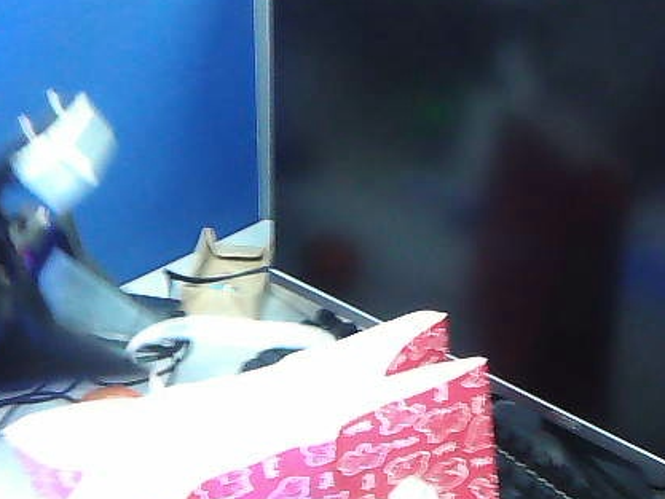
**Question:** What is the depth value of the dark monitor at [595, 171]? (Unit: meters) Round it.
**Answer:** ~0.46 meters.

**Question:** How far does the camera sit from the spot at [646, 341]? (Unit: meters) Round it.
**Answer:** ~0.49 meters.

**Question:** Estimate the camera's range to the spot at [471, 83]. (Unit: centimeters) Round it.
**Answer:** ~49 centimeters.

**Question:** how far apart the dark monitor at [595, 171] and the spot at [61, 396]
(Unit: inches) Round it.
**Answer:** ~23 inches.

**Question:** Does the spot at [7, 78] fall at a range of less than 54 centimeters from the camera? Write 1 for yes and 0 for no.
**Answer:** 0

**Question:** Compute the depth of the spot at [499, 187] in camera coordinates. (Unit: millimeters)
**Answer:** ~513 millimeters.

